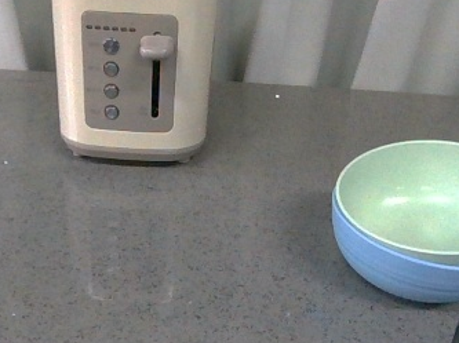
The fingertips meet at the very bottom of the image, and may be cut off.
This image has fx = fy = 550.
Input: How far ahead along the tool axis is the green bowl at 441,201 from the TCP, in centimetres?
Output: Something like 31.7 cm.
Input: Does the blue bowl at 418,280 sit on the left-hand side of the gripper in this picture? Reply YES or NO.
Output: NO
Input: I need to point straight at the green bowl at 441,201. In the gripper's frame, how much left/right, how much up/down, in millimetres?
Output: In the tool frame, pointing the fingers straight at the green bowl at 441,201 calls for a shift of 217 mm to the right and 147 mm down.
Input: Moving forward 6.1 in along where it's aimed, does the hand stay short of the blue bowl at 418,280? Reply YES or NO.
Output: YES
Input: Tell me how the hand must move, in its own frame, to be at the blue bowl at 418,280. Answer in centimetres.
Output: In the tool frame, the offset from the fingertips to the blue bowl at 418,280 is 15.9 cm to the right, 15.2 cm down and 21.7 cm forward.
